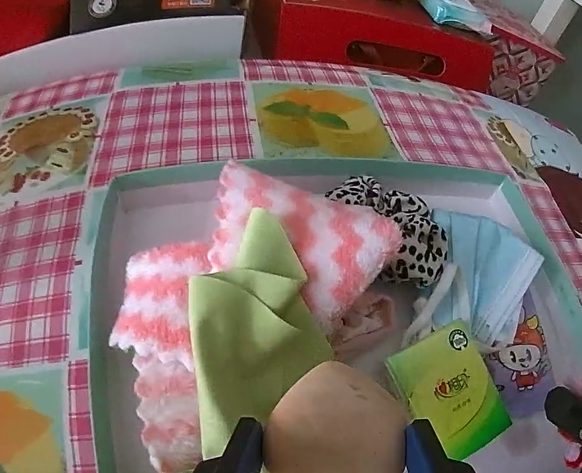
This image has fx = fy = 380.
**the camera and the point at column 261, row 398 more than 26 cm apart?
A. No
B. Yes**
A

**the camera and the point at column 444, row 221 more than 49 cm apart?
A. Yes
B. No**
B

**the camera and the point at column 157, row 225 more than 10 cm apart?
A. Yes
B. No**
A

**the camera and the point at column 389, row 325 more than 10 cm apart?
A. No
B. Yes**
B

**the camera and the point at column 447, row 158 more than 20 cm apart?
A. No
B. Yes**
B

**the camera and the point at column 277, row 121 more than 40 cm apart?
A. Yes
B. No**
B

